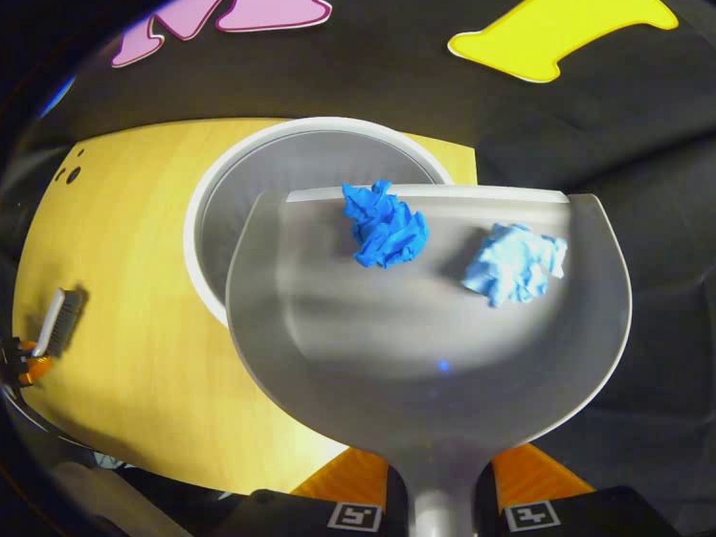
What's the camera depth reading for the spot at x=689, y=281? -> Maybe 27.6 cm.
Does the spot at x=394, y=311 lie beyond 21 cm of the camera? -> no
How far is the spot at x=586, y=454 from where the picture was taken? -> Roughly 43.9 cm from the viewpoint.
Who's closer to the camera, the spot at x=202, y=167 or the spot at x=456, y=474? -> The spot at x=456, y=474 is closest.
